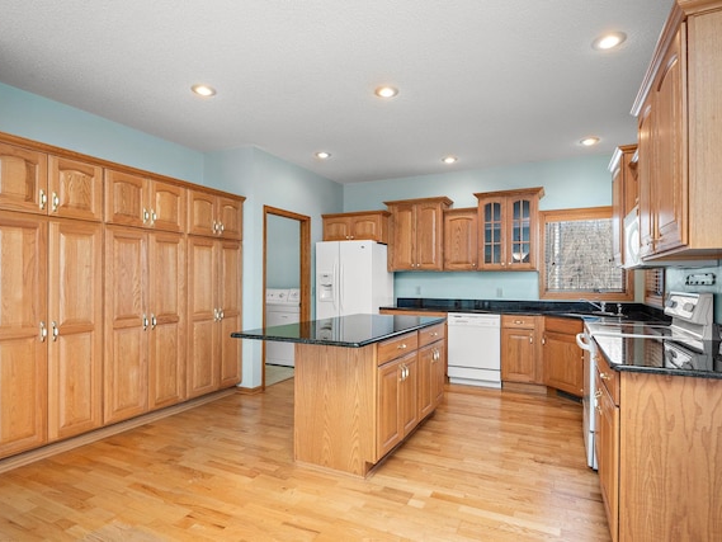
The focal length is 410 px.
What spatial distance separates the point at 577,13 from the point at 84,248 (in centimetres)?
355

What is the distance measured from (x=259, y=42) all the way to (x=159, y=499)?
8.92ft

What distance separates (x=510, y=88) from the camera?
3.04 metres

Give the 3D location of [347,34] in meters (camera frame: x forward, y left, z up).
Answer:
(2.40, 0.08, 1.38)

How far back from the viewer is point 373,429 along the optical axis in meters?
2.52

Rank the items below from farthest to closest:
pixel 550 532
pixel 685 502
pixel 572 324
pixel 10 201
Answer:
pixel 572 324 → pixel 10 201 → pixel 550 532 → pixel 685 502

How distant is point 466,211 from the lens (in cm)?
517

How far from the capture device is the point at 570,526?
2032mm

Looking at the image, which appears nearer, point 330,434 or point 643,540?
point 643,540

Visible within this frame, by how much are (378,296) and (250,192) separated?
2034 millimetres

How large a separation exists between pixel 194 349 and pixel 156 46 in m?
2.59

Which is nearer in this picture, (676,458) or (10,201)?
(676,458)

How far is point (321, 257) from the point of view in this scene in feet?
17.9

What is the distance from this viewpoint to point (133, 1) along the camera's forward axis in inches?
84.0

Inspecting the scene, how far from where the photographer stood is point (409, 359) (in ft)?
9.90

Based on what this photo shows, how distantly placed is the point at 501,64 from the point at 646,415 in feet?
7.35

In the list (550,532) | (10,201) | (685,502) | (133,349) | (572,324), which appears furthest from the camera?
(572,324)

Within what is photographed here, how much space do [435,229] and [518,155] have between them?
1295 mm

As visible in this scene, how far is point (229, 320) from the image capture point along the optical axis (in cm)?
434

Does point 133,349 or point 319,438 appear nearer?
point 319,438

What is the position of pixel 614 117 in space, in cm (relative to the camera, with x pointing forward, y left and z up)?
(355, -222, 134)

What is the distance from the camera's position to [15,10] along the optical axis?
7.27ft

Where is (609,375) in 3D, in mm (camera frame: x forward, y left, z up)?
(1869, -1143, -478)
